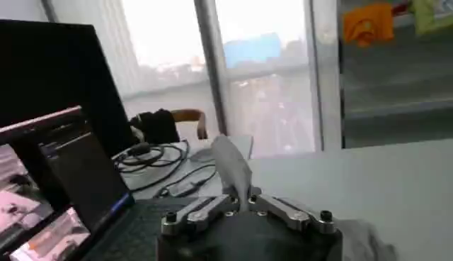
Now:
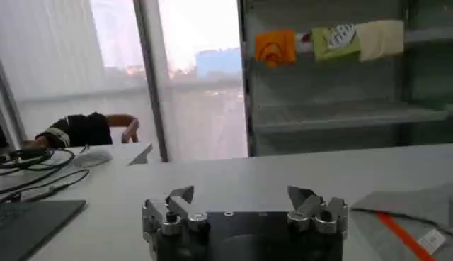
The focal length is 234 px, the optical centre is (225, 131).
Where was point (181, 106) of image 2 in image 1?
[243, 96]
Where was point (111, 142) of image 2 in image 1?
[177, 137]
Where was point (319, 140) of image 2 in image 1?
[401, 123]
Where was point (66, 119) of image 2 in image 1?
[138, 117]
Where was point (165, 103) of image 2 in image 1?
[226, 95]
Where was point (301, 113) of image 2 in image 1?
[387, 95]
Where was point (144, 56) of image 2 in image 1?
[204, 49]
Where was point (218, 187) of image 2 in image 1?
[382, 178]
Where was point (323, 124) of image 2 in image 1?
[422, 105]
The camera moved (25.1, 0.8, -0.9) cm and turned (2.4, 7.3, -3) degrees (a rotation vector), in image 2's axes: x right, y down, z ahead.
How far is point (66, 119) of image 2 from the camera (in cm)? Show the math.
Match in image 1: (138, 117)
Lens distortion: small
Without the rotation = (138, 117) rotated by (-2.4, -7.3, 3) degrees = (103, 121)
Shift in x = 103 - 66 = 37 px
Pixels from centre = 103 - 225 = -122 px
Depth = (focal length * move right - pixels from centre * move ahead) / shift = (234 * 25.1 - (-122) * (-0.9)) / 37 = (5873.4 - 109.8) / 37 = 5763.6 / 37 = 155.8 cm
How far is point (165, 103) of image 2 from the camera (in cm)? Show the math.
Match in image 1: (226, 95)
Lens distortion: small
Without the rotation = (226, 95) rotated by (-2.4, -7.3, 3) degrees = (198, 104)
Shift in x = 198 - 165 = 33 px
Pixels from centre = 198 - 225 = -27 px
Depth = (focal length * move right - pixels from centre * move ahead) / shift = (234 * 25.1 - (-27) * (-0.9)) / 33 = (5873.4 - 24.3) / 33 = 5849.1 / 33 = 177.2 cm
